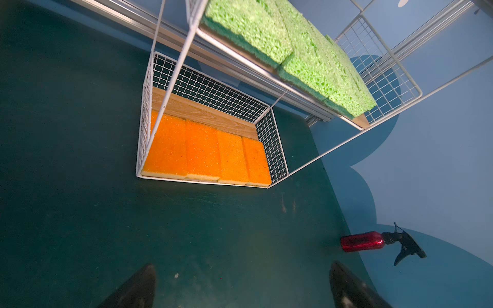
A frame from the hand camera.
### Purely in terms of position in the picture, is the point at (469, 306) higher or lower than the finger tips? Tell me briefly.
In the picture, the point at (469, 306) appears lower than the finger tips.

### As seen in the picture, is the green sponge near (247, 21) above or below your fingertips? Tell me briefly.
The green sponge near (247, 21) appears above the fingertips in the picture.

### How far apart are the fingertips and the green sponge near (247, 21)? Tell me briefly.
Roughly 13.4 centimetres.

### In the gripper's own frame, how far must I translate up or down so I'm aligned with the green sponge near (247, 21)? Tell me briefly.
Go 11.5 centimetres up.

